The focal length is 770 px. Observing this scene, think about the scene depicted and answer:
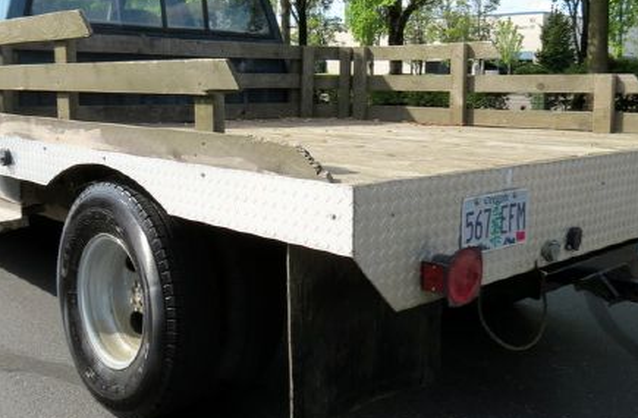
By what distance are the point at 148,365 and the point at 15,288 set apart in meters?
2.55

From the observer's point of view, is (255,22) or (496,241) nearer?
(496,241)

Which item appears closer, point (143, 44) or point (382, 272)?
point (382, 272)

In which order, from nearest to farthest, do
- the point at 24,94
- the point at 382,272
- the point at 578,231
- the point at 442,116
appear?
the point at 382,272 < the point at 578,231 < the point at 24,94 < the point at 442,116

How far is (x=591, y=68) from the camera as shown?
16083mm

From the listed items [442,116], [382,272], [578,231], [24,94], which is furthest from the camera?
[442,116]

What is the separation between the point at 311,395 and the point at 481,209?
0.82m

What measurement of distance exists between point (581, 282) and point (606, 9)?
1432 centimetres

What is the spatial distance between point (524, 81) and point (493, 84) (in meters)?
0.29

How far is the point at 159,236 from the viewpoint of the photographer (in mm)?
2839

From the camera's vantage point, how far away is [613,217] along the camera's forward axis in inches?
122

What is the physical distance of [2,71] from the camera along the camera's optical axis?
154 inches

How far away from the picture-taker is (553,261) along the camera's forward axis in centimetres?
279

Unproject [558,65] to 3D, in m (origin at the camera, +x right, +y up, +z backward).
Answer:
(8.69, 5.24, -28.23)

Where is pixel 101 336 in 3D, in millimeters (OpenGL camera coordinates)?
(-960, -564, -3366)

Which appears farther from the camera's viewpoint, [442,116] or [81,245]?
[442,116]

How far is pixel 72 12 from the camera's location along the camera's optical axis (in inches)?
128

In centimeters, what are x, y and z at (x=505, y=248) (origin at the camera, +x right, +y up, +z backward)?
(61, -13, -257)

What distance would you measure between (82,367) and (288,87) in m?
3.04

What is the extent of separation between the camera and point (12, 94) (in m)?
4.16

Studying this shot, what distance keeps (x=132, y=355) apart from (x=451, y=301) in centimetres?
153

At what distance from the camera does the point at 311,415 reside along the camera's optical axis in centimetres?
255

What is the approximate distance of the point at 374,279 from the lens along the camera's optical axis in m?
2.20
